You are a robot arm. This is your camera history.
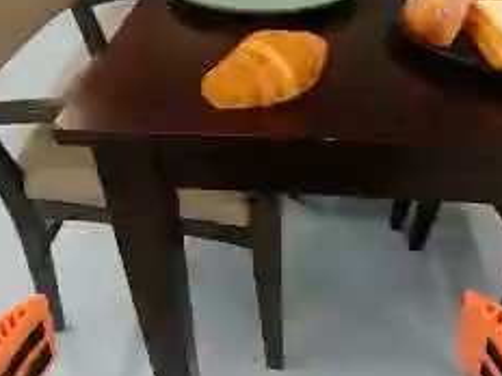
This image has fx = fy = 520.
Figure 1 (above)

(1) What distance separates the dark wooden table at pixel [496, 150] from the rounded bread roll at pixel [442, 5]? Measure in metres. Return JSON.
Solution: {"answer_m": 0.186}
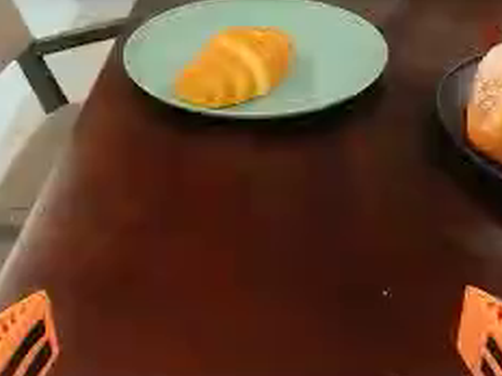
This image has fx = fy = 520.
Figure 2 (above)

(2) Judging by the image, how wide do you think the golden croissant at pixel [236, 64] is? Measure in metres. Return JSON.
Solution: {"answer_m": 0.073}
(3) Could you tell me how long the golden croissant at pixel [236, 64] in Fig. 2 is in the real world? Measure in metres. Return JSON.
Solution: {"answer_m": 0.103}
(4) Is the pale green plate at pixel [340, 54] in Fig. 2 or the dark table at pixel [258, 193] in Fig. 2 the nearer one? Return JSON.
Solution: {"answer": "dark table"}
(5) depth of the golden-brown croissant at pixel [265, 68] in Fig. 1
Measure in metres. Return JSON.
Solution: {"answer_m": 0.443}
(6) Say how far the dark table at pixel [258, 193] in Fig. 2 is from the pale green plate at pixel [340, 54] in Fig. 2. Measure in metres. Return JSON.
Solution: {"answer_m": 0.211}
